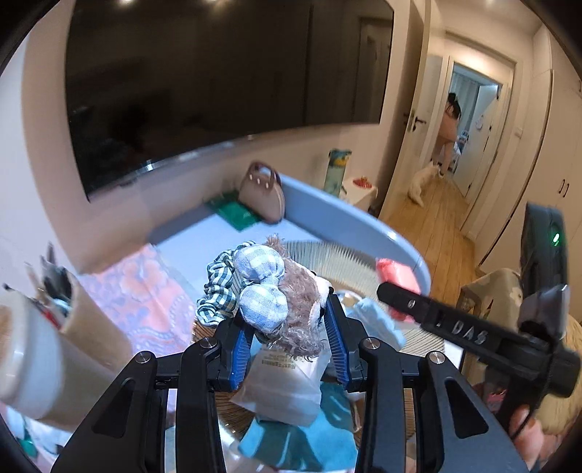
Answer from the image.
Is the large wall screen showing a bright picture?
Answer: No, the large wall screen is dark.
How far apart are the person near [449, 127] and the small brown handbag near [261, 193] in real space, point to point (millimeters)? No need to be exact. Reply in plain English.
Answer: Close to 3527 mm.
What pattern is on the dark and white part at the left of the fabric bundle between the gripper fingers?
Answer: A checked pattern
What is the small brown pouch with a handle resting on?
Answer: The small brown pouch is resting on a flat green item.
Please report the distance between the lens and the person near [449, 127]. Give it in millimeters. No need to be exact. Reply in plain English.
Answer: Roughly 2367 mm.
